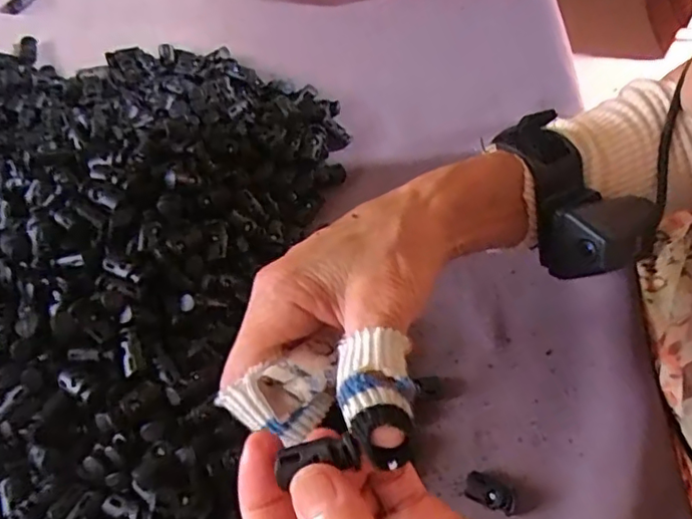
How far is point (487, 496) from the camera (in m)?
0.301
